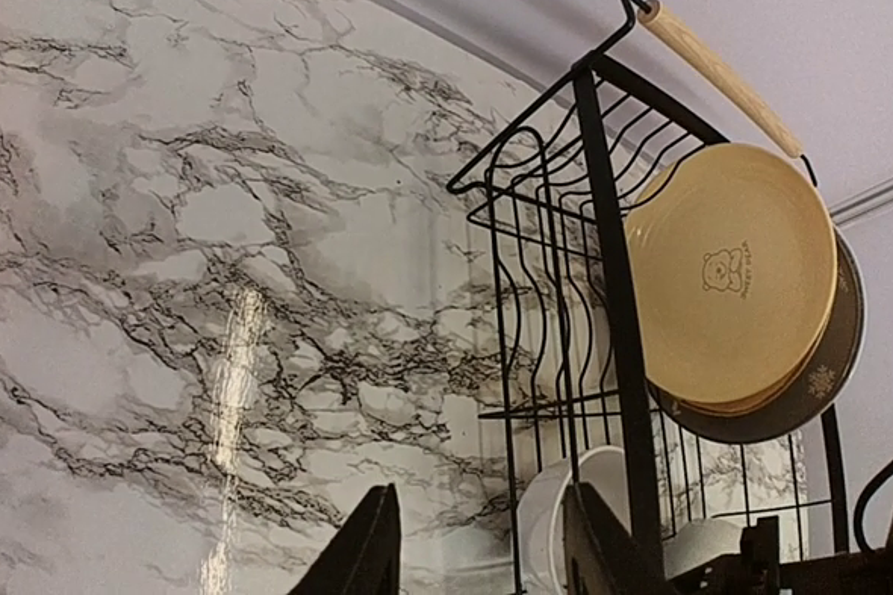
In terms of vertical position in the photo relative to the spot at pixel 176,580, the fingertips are further up.
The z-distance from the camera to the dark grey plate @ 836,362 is 12 in.
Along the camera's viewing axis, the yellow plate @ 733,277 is 14 in out.
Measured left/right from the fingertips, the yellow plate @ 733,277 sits 8 in to the right.
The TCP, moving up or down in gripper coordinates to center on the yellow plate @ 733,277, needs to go 3 in down.
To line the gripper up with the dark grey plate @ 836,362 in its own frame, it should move 11 in to the right and 5 in down.
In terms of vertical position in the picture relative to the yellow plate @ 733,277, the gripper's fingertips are further down.
